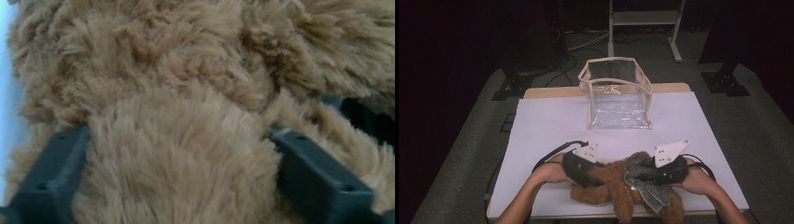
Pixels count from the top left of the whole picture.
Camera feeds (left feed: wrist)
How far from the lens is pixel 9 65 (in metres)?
0.194

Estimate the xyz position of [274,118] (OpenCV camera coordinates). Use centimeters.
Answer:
(2.0, 0.2, 10.3)

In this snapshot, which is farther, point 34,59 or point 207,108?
point 34,59

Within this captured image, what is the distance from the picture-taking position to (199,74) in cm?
10.0

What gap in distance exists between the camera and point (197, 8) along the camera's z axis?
0.108 metres

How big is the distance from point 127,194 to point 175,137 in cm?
1.8

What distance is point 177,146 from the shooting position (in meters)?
0.088

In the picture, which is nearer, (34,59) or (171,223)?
(171,223)

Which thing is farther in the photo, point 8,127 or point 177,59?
point 8,127

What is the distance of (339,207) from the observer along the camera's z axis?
7.3cm

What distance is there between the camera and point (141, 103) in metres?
0.095

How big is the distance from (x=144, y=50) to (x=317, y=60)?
49 mm

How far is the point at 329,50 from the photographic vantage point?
112 mm

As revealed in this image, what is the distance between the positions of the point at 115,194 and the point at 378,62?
0.267 feet

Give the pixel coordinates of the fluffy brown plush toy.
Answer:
[184, 54]

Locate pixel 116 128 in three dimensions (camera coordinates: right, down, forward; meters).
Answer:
(-0.020, 0.004, 0.091)

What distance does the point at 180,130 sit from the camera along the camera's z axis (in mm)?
91

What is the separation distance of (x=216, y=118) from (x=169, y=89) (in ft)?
0.048
